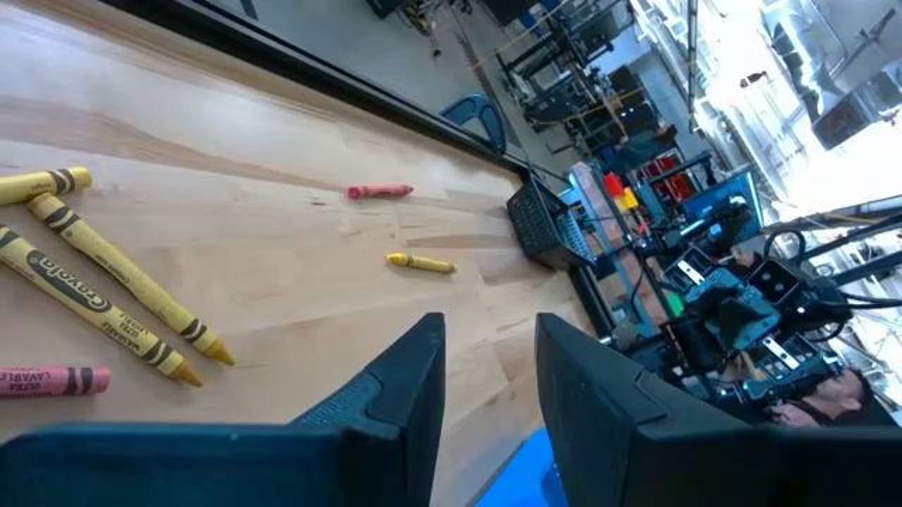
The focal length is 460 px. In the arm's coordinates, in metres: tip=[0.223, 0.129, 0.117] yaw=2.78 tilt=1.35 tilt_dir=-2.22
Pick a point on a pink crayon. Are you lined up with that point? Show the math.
Pink crayon: pixel (58, 380)
Going straight down, the gripper lands at: (186, 487)
Gap right in the picture ≈ -0.056 m
Gap up in the picture ≈ 0.011 m
Picture right, in the arm's axes = (cos(yaw), sin(yaw)) = (cos(2.78), sin(2.78)) = (-0.935, 0.354)
Picture up, in the arm's axes = (-sin(yaw), cos(yaw)) = (-0.354, -0.935)
Move = gap right · picture right + gap up · picture up = -0.056 · (-0.935, 0.354) + 0.011 · (-0.354, -0.935) = (0.048, -0.030) m
Target = tip + move = (0.223, 0.129) + (0.048, -0.030) = (0.271, 0.099) m
Distance to move = √(0.048² + (-0.030)²) = 0.057 m
Lined up (within 0.02 m)? 0.057 ≥ 0.02, so no
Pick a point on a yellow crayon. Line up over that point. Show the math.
Yellow crayon: pixel (51, 210)
Going straight down, the gripper lands at: (186, 487)
Gap right in the picture ≈ -0.092 m
Gap up in the picture ≈ 0.065 m
Picture right, in the arm's axes = (cos(yaw), sin(yaw)) = (cos(2.78), sin(2.78)) = (-0.935, 0.354)
Picture up, in the arm's axes = (-sin(yaw), cos(yaw)) = (-0.354, -0.935)
Move = gap right · picture right + gap up · picture up = -0.092 · (-0.935, 0.354) + 0.065 · (-0.354, -0.935) = (0.063, -0.093) m
Target = tip + move = (0.223, 0.129) + (0.063, -0.093) = (0.286, 0.036) m
Distance to move = √(0.063² + (-0.093)²) = 0.112 m
Lined up before moving (within 0.02 m)? 0.112 ≥ 0.02, so no
